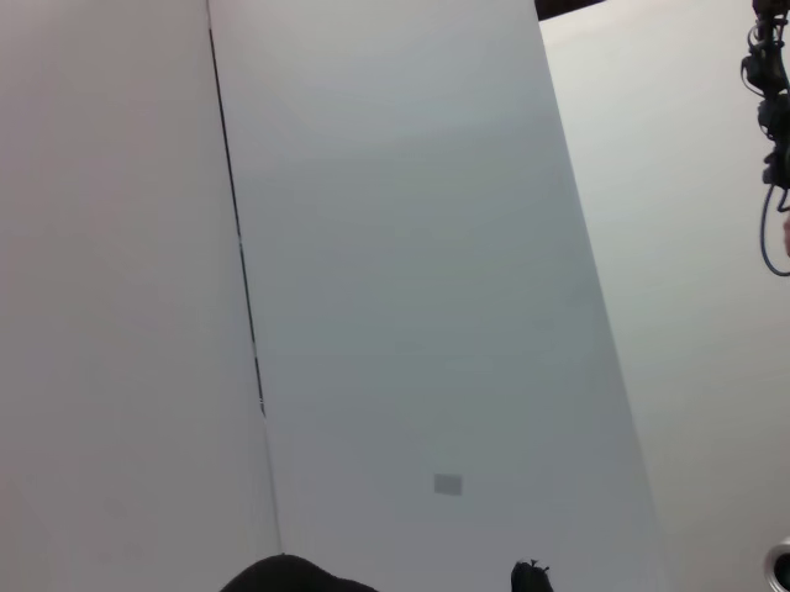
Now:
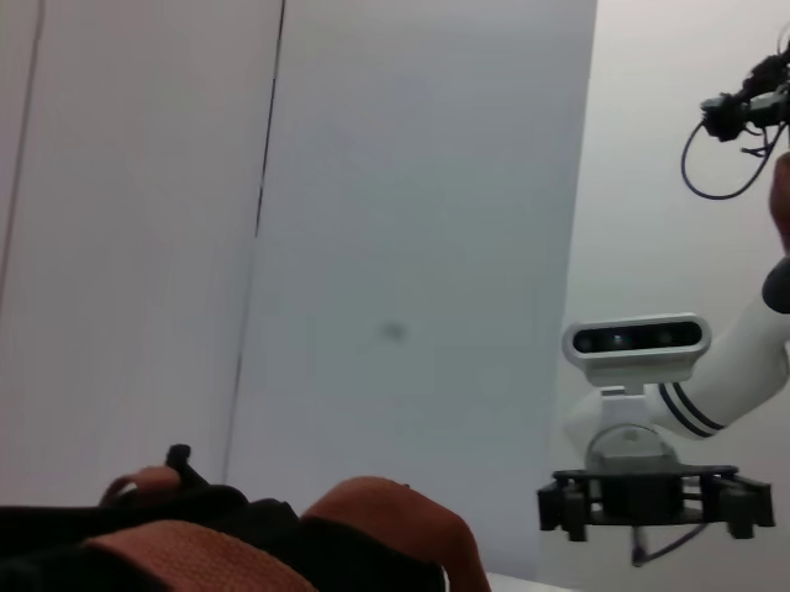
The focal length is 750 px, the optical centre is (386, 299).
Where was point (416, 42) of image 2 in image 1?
[379, 169]
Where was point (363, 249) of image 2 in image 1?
[386, 399]
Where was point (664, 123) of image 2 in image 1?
[636, 185]
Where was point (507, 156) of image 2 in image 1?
[511, 255]
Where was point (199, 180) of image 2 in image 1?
[187, 377]
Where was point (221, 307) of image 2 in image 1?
[245, 512]
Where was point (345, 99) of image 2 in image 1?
[321, 246]
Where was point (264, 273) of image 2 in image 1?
[284, 456]
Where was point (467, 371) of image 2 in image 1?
[545, 506]
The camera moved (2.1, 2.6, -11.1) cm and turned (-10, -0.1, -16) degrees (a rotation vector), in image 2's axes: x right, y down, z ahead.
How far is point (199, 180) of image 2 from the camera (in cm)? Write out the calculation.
Match in image 1: (187, 377)
Lens distortion: small
Corrected for the turn = (187, 377) rotated by (10, 0.1, 16) degrees = (192, 189)
Disparity in y = 189 - 180 = 9 px, too small to triangulate
Depth ≈ 87.0 cm
